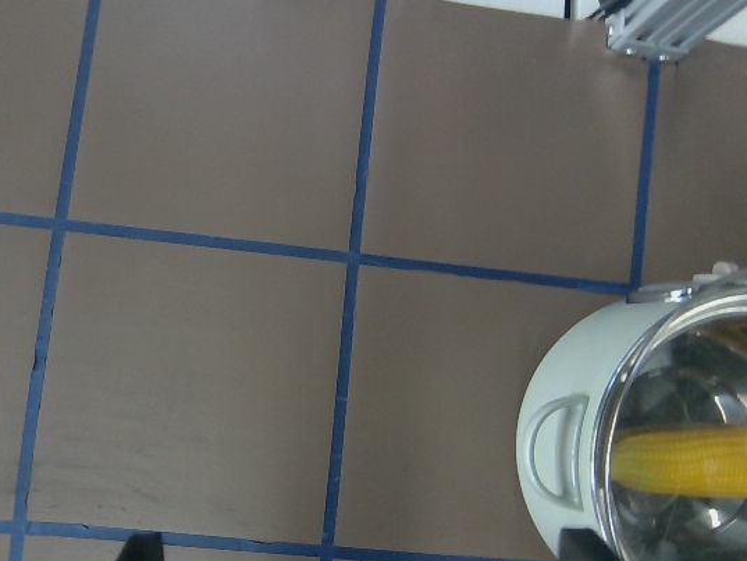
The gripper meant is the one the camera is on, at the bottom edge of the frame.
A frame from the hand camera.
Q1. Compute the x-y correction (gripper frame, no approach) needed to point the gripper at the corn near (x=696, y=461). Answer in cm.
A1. Go 25.9 centimeters to the right and 7.5 centimeters down.

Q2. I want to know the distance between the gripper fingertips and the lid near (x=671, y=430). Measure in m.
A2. Something like 0.402 meters.

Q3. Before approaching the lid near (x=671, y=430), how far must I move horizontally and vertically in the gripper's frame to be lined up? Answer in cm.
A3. In the gripper's own frame, pointing the fingers straight at the lid near (x=671, y=430) calls for a shift of 25.5 centimeters to the right and 6.1 centimeters down.

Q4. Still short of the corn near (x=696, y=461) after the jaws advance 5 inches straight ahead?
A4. yes

